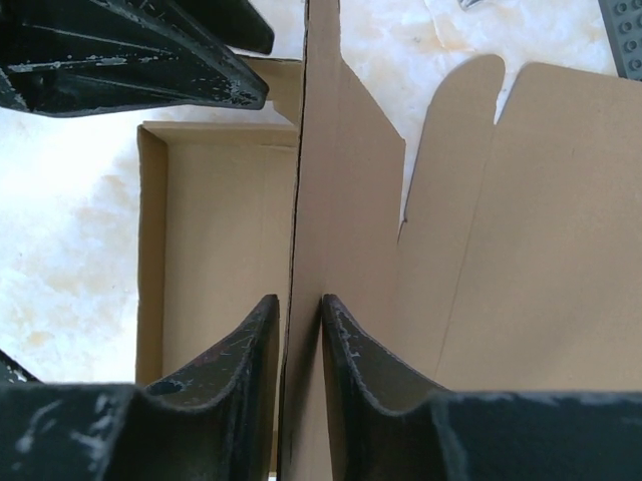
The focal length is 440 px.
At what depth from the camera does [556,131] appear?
37.7 cm

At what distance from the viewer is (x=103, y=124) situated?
1.183 ft

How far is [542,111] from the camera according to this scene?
0.38 metres

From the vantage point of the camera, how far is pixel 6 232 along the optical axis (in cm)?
36.3

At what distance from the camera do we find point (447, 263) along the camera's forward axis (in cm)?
38.2

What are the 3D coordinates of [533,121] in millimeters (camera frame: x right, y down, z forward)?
(183, -103, 376)

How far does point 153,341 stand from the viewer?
0.35 meters

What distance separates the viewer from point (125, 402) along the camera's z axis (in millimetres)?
32

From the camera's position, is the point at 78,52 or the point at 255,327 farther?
the point at 78,52

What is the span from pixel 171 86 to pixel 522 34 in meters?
0.34

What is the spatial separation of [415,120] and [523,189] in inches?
4.39

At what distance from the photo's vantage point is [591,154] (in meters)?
0.38

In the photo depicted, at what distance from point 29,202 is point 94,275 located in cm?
8.2

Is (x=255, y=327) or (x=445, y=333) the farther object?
(x=445, y=333)

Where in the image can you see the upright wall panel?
(329, 180)

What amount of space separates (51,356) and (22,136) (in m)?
0.19

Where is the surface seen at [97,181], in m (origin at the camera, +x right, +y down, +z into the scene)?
(-0.190, -0.050, 0.364)

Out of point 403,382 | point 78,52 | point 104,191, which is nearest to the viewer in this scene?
point 403,382
